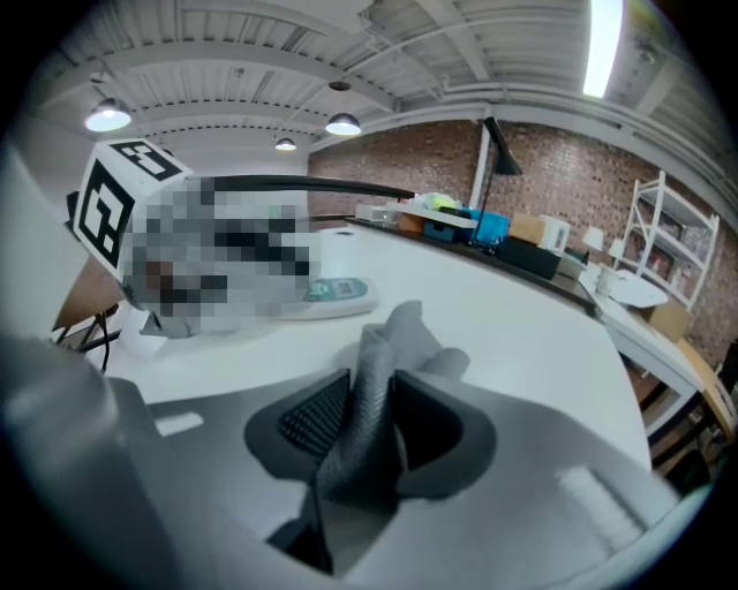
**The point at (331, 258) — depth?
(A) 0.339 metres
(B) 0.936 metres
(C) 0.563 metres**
A

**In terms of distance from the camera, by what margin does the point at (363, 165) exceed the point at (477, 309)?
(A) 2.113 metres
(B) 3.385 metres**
B

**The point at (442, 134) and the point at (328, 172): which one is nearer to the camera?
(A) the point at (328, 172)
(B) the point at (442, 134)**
B

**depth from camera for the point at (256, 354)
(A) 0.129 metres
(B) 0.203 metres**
A

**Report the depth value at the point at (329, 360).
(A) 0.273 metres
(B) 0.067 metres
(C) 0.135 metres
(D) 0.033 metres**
C

